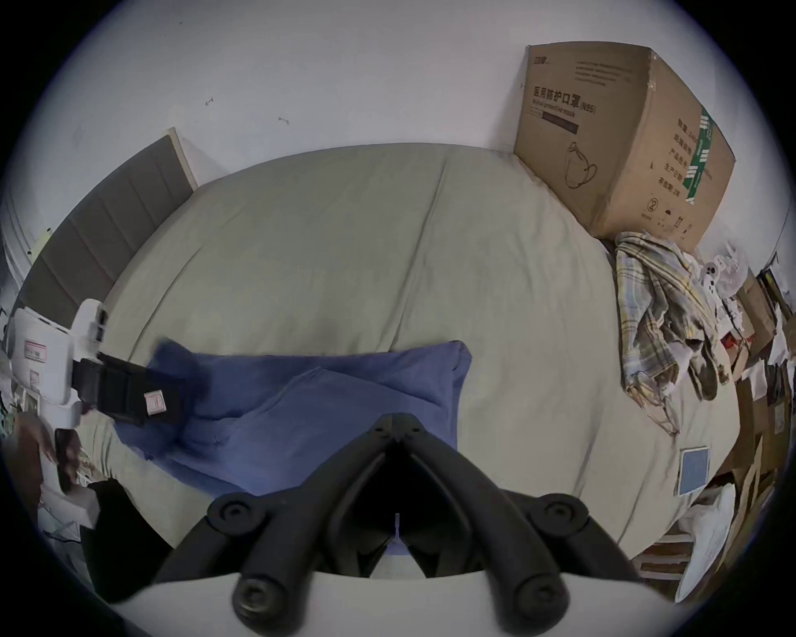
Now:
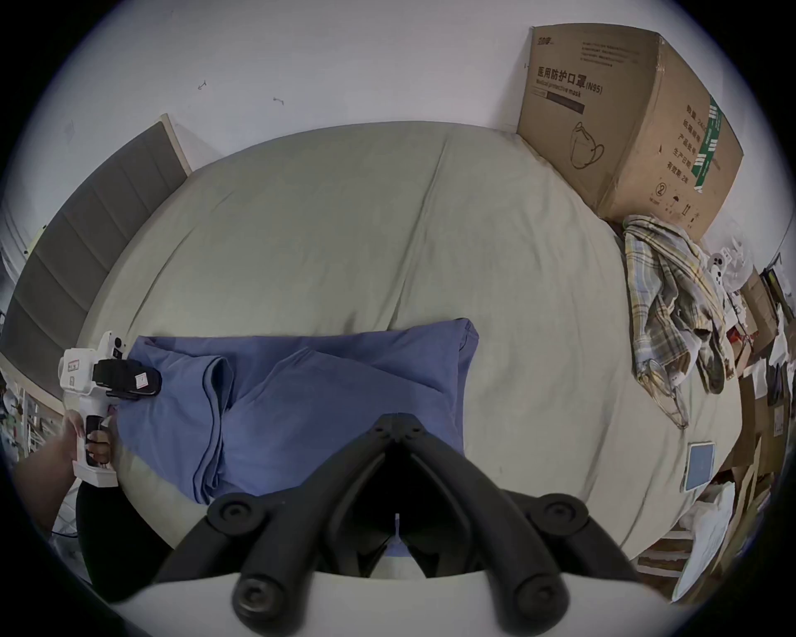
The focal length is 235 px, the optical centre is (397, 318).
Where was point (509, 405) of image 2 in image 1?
[500, 419]
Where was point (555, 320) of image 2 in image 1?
[545, 339]
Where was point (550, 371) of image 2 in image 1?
[540, 387]
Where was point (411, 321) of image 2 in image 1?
[410, 343]
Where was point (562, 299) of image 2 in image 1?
[553, 319]
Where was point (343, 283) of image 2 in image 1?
[348, 306]
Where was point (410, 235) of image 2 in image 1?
[410, 260]
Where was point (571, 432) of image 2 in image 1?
[560, 443]
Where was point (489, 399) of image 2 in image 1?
[482, 413]
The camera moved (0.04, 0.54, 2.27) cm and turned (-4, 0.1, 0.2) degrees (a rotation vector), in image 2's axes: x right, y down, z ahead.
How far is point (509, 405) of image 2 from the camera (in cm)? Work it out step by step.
Same point in image 1: (500, 419)
Lens distortion: too large to triangulate
Depth ≈ 18.9 cm
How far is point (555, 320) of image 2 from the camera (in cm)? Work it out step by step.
Same point in image 1: (545, 339)
Lens distortion: too large to triangulate
Depth ≈ 23.2 cm
